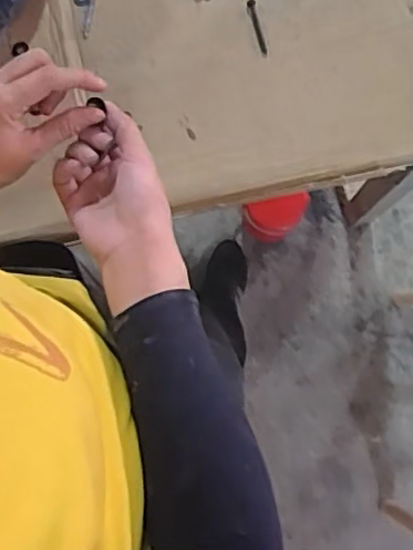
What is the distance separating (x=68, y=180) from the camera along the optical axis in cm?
51.0

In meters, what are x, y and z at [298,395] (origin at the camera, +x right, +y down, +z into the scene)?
(0.195, 0.247, 1.431)

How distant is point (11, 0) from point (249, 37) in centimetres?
25.9

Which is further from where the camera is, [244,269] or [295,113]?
[244,269]

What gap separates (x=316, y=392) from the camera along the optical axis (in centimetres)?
142.9

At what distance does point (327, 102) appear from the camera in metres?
0.659

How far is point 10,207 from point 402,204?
1007 millimetres

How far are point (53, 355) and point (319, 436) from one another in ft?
4.041

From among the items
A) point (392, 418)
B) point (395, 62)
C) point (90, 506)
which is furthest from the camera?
point (392, 418)

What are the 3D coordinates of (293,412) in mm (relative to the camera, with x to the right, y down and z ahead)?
(185, 281, 1432)

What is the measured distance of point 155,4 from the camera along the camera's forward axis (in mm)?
679

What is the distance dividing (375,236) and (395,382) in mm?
311

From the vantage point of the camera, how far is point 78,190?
1.697 ft

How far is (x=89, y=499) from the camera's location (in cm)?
22.9

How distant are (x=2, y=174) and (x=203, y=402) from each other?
0.228 metres

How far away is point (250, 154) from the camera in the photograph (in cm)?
65.4

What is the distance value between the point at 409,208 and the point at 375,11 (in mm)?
823

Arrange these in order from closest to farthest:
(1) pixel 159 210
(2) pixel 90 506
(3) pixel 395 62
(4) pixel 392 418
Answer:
1. (2) pixel 90 506
2. (1) pixel 159 210
3. (3) pixel 395 62
4. (4) pixel 392 418

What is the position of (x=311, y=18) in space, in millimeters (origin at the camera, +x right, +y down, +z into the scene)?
(115, -280, 674)

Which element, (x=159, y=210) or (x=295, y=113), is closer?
(x=159, y=210)

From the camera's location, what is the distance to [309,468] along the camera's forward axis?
142.3cm

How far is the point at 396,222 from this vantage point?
1.440m

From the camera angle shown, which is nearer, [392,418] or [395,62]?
[395,62]
